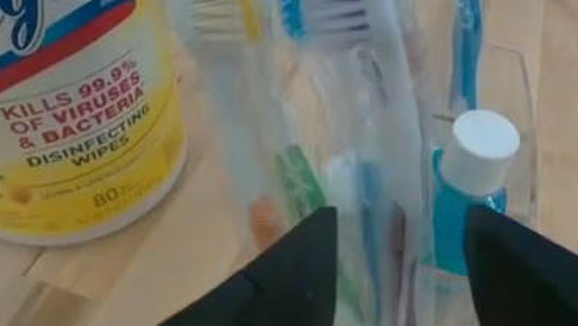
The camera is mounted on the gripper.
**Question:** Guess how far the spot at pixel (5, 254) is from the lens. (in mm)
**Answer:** 251

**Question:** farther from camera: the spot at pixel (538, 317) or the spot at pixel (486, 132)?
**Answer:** spot at pixel (486, 132)

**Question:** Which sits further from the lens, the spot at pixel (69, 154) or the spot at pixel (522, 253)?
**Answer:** spot at pixel (69, 154)

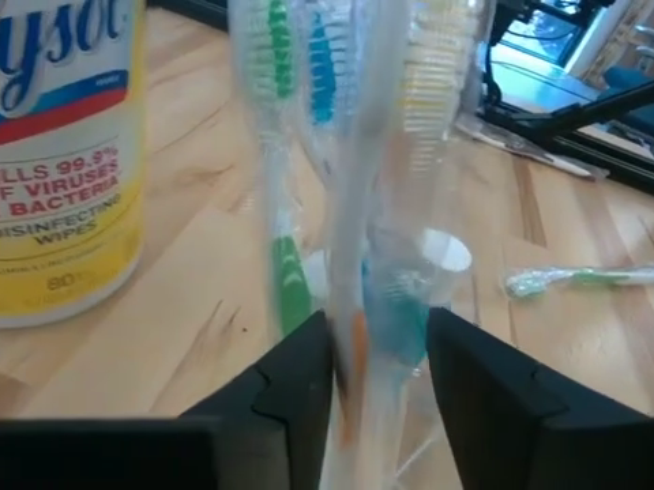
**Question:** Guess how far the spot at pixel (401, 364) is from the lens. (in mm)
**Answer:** 106

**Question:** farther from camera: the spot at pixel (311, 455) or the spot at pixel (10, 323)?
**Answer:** spot at pixel (10, 323)

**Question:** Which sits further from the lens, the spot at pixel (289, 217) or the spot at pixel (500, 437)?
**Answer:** spot at pixel (289, 217)

